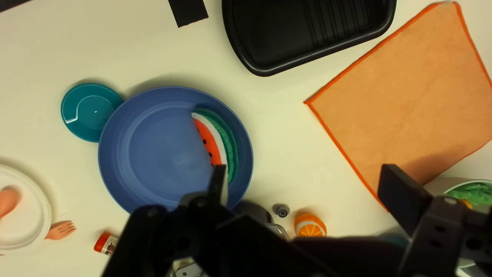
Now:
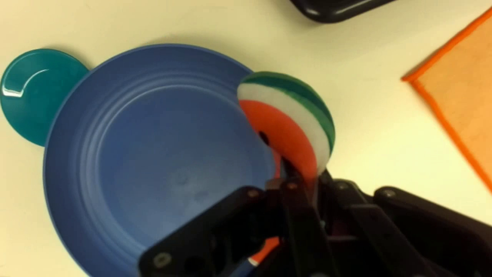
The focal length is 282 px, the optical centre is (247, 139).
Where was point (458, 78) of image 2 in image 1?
[332, 102]
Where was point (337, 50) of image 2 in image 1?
[269, 86]
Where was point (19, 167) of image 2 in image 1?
[73, 153]
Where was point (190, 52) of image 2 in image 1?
[185, 90]
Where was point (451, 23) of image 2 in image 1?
[329, 73]
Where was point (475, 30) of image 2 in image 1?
[340, 78]
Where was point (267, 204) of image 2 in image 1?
on the gripper
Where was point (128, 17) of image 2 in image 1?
[143, 62]
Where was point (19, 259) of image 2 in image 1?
[76, 208]
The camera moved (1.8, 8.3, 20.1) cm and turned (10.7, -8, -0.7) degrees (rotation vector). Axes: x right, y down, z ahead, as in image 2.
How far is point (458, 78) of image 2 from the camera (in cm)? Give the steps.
In image 1: (332, 102)
Lens distortion: small
With the camera's turn undone = (332, 102) rotated by (-10.7, 8, 0.7) degrees = (377, 156)
Parallax in x = 377 - 458 = -81 px
Pixels from centre = 377 - 247 = 130 px
Depth = (focal length × move right - pixels from centre × move ahead) / parallax = (282 × 1.8 - 130 × 20.1) / (-81) = (507.6 - 2613) / (-81) = -2105.4 / (-81) = 26.0 cm
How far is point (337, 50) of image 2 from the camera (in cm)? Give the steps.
In image 1: (269, 86)
Lens distortion: small
With the camera's turn undone = (269, 86) rotated by (-10.7, 8, 0.7) degrees = (309, 139)
Parallax in y = 139 - 50 = 89 px
Pixels from centre = 139 - 139 = 0 px
Depth = (focal length × move down - pixels from centre × move ahead) / parallax = (282 × 8.3 - 0 × 20.1) / 89 = (2340.6 - 0) / 89 = 2340.6 / 89 = 26.3 cm
